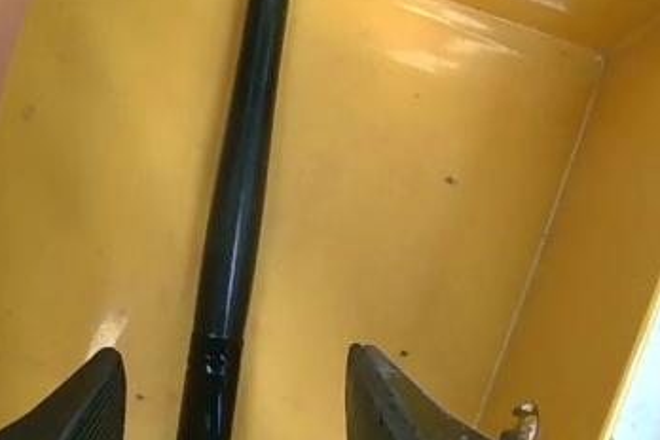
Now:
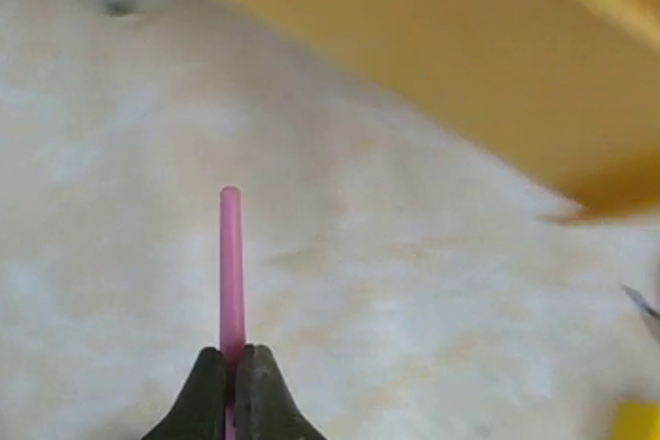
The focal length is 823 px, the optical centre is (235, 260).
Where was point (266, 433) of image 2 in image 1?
on the gripper
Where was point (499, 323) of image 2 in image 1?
out of view
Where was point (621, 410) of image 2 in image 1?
out of view
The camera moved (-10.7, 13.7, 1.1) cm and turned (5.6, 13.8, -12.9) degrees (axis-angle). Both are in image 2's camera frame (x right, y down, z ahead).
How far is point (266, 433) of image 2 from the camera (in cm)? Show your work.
Match in image 1: it moves with the camera, so can't triangulate
Estimated depth ≈ 10.1 cm
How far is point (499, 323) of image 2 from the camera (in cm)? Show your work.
Match in image 1: out of view, so can't triangulate
Estimated depth ≈ 30.3 cm
